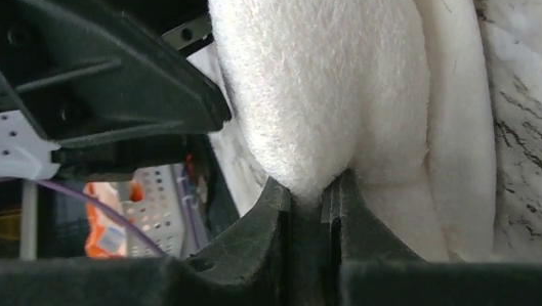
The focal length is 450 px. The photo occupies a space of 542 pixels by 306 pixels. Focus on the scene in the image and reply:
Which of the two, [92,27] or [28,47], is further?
[28,47]

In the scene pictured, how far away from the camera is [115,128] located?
0.156 m

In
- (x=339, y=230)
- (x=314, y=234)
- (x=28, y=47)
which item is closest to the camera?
(x=339, y=230)

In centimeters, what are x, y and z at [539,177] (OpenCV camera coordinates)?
(7.7, 0.7, 11.8)

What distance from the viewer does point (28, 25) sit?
0.158 m

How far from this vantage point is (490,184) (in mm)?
129

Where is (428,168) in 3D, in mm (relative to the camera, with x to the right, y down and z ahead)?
(52, 5, 143)

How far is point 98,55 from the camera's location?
0.462 feet

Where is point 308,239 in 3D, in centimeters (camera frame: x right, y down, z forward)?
(1.0, 2.2, 11.4)

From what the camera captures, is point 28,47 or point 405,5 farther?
point 28,47

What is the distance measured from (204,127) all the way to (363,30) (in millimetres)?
53

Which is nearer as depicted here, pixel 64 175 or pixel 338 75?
pixel 338 75

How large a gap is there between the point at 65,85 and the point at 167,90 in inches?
2.26

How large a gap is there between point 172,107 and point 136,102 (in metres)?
0.017

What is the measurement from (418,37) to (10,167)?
435mm

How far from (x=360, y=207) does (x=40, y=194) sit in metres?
2.833

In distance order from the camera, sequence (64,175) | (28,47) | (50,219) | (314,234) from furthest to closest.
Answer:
(50,219) → (64,175) → (28,47) → (314,234)

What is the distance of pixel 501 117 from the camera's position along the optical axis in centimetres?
12.7

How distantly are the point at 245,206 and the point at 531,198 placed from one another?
0.295m

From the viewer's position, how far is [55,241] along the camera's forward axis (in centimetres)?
249.7

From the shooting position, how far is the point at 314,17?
113mm

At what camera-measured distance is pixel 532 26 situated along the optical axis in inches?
4.42

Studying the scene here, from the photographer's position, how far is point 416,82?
0.126 metres
